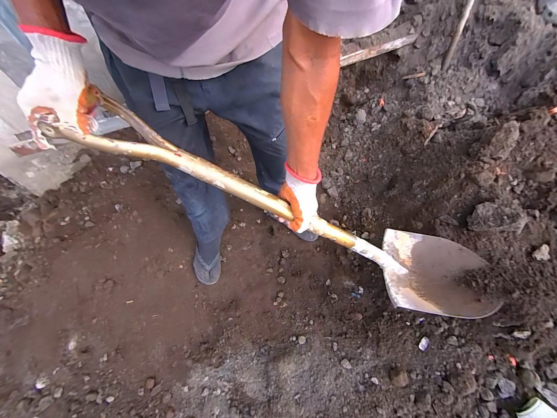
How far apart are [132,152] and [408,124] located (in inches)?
40.61

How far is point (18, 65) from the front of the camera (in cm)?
75.9

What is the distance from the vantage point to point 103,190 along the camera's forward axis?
1070 mm

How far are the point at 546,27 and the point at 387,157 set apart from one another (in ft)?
2.47

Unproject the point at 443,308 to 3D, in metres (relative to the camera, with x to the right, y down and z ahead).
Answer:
(0.398, 0.239, 0.566)

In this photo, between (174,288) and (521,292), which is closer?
(521,292)

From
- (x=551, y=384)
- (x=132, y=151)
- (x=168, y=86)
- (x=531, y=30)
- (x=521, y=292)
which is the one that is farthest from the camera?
(x=531, y=30)

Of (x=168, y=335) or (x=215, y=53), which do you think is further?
(x=168, y=335)

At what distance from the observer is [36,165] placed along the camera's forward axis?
1.01 meters

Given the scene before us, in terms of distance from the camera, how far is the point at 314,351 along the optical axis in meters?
0.75

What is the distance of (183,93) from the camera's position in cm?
48.1

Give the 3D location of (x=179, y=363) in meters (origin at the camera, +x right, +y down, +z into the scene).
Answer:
(-0.325, 0.506, 0.767)

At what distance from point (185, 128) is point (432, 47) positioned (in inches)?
46.20

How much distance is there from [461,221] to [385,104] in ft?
2.30

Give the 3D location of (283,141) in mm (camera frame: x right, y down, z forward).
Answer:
(12, -174, 605)

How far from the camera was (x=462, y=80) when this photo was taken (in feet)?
3.29

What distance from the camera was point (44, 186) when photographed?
3.569ft

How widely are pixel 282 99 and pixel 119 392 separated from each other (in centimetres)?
98.6

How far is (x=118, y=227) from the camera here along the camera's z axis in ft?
3.22

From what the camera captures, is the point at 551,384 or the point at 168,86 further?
the point at 551,384

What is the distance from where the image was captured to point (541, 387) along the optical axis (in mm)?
658

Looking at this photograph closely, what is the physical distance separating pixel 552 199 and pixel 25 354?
1.76 meters

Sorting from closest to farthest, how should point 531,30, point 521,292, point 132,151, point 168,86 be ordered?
point 132,151 < point 168,86 < point 521,292 < point 531,30
